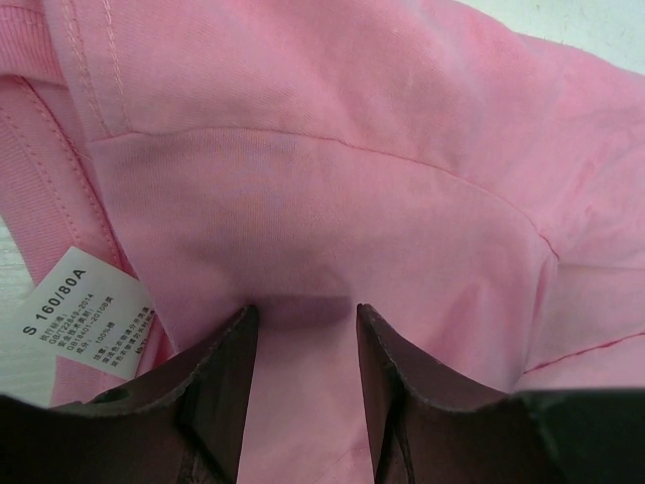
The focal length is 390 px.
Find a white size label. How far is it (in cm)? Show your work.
Pixel: (91, 315)
Endpoints: (68, 358), (104, 262)
Size in the image = sqrt((104 - 68)**2 + (358 - 262)**2) = 103 px
Actual size ~ 3.2 cm
Distance = focal length * actual size / size in the image = 390 * 3.2 / 103 = 12.1 cm
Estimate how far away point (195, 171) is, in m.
0.118
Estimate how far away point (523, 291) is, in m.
0.196
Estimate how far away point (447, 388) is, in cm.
7.3
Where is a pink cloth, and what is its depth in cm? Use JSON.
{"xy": [305, 158], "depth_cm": 13.2}
